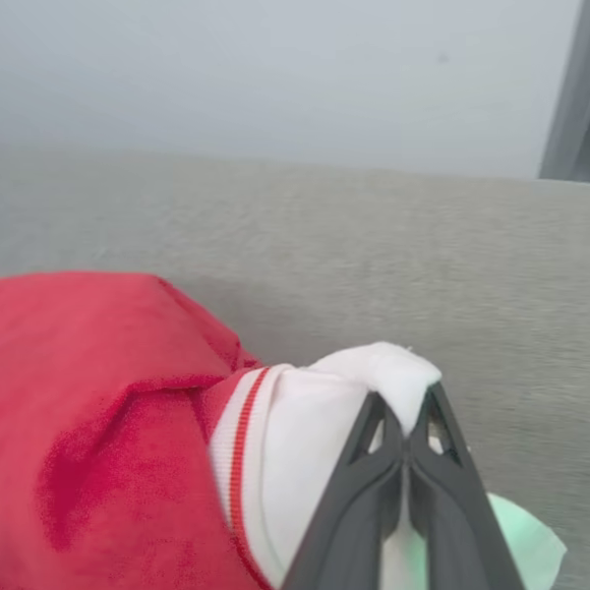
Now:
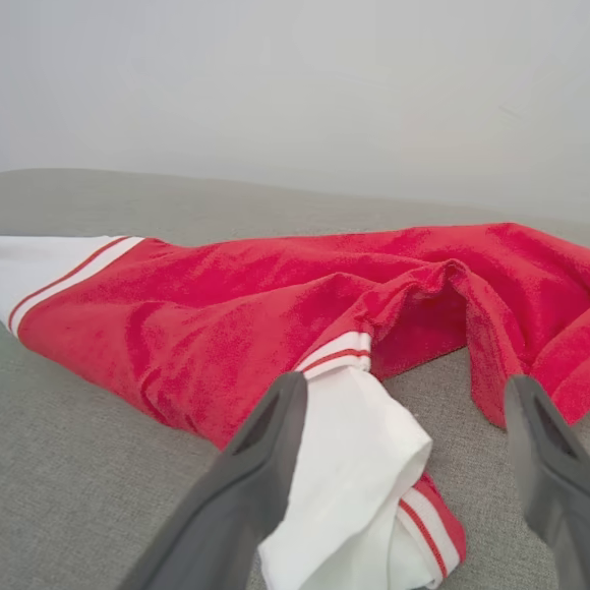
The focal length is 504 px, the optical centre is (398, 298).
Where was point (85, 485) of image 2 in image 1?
out of view
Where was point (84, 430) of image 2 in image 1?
out of view
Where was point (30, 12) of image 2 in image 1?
out of view
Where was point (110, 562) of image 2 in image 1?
out of view
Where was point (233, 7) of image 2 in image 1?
out of view
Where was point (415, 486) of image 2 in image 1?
out of view
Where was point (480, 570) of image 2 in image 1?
out of view
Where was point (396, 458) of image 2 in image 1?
out of view
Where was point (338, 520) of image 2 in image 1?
out of view
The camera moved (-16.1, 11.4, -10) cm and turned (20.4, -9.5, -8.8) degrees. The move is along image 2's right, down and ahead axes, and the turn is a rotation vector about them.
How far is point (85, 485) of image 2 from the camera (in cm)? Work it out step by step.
Same point in image 1: out of view, so can't triangulate
Estimated depth ≈ 25.3 cm
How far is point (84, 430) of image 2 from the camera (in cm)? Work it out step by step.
Same point in image 1: out of view, so can't triangulate
Estimated depth ≈ 27.6 cm
